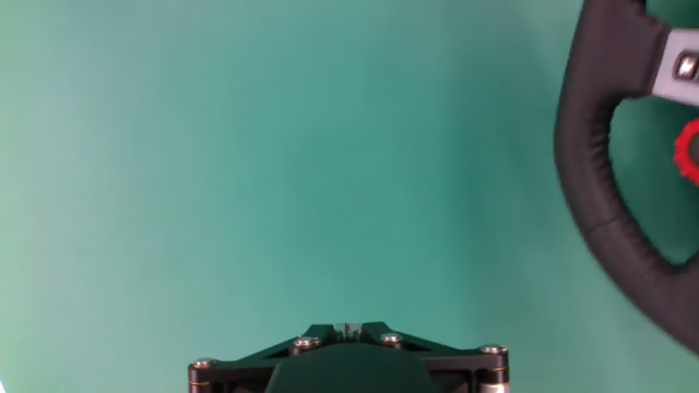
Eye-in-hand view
Between the spot at pixel (605, 211) and the spot at pixel (300, 69), the one more in the foreground is the spot at pixel (605, 211).
The direct distance between the spot at pixel (605, 211) and the spot at pixel (211, 296) works out to 13.8in.
The straight-line distance between the spot at pixel (143, 299) and the spot at pixel (412, 61) is 13.6in.
The scene depth at the spot at pixel (249, 310) is 18.5in.
Relative to the camera, the spot at pixel (211, 296) sits at a depth of 18.8in.
The z-distance from the camera to the spot at pixel (103, 27) is 18.6in.
Seen from the camera, the spot at pixel (412, 61) lies at a depth of 16.0in.
